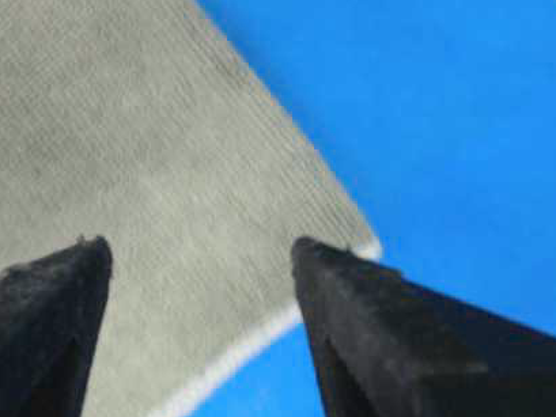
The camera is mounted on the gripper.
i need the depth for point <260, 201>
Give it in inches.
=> 11.1 in.
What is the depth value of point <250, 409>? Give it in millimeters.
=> 282 mm.
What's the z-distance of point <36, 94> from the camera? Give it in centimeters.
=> 26.3 cm.
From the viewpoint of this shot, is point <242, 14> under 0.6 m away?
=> Yes.
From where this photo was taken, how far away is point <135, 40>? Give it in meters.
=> 0.274 m.
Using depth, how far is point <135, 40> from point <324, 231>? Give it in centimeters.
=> 8.5 cm.
